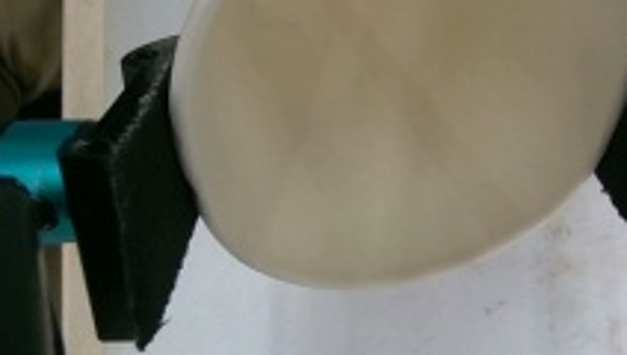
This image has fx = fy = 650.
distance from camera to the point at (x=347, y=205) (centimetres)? 10.3 centimetres
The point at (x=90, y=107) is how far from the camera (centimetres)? 20.4 centimetres
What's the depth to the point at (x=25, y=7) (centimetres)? 31.2 centimetres
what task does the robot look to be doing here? It seems to be grasping or handling a pale, smooth, rounded object over a white surface.
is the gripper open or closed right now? It's open, with the jaws spread apart on either side of a pale rounded object.
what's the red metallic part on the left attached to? It's teal, not red; it joins the black jaw pad.
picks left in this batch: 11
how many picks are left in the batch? 11 picks
